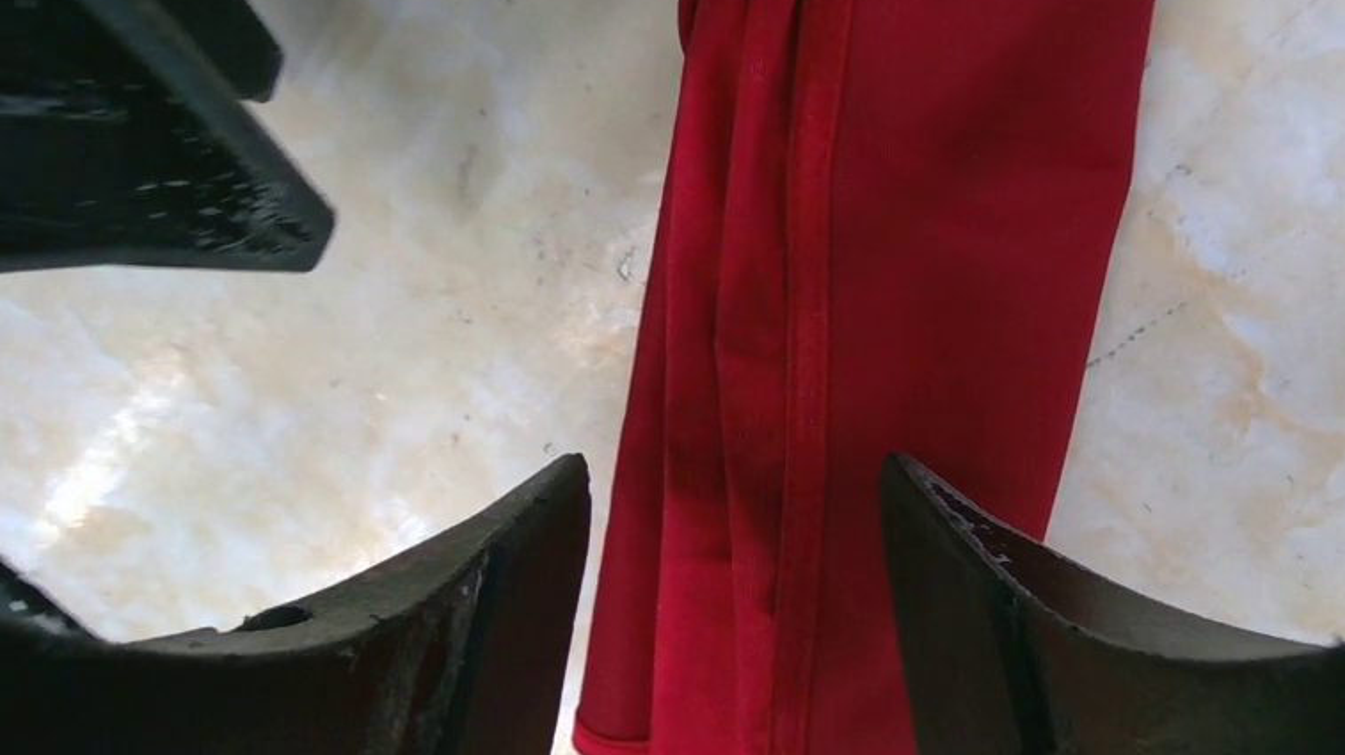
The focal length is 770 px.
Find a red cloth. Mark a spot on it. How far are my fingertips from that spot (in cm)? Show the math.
Where the fingertips would meet: pixel (733, 468), depth ≈ 14.9 cm
Red cloth: pixel (901, 148), depth ≈ 14.4 cm
Forward = object depth − fingertip depth = 14.4 − 14.9 = -0.5 cm
Right of the fingertips ≈ 3.2 cm
Down from the fingertips ≈ -6.0 cm
Straight-line distance = √(forward² + right² + down²) = √((-0.5)² + 3.2² + (-6.0)²) = 6.8 cm
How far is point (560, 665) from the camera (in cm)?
12.4
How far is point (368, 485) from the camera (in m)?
0.18
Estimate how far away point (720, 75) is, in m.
0.14
